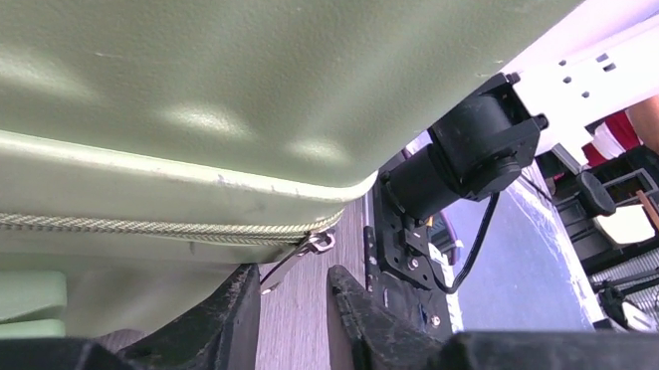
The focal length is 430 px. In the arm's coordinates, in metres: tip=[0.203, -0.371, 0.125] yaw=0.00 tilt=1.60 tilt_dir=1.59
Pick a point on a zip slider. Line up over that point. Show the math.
Zip slider: at (319, 241)
Spot straight below the gripper: (292, 269)
Offset right in the picture ~ -0.004 m
Offset up in the picture ~ -0.002 m
Picture right, in the arm's axes = (cos(yaw), sin(yaw)) = (cos(0.00), sin(0.00)) = (1.000, 0.000)
Picture up, in the arm's axes = (-sin(yaw), cos(yaw)) = (0.000, 1.000)
Move = offset right * picture right + offset up * picture up = -0.004 * (1.000, 0.000) + (-0.002) * (0.000, 1.000) = (-0.004, -0.002) m
New position = tip + move = (0.203, -0.371) + (-0.004, -0.002) = (0.199, -0.373) m
Length of the move = sqrt((-0.004)**2 + (-0.002)**2) = 0.004 m
Lined up before the move (within 0.02 m)? 0.004 < 0.02, so yes
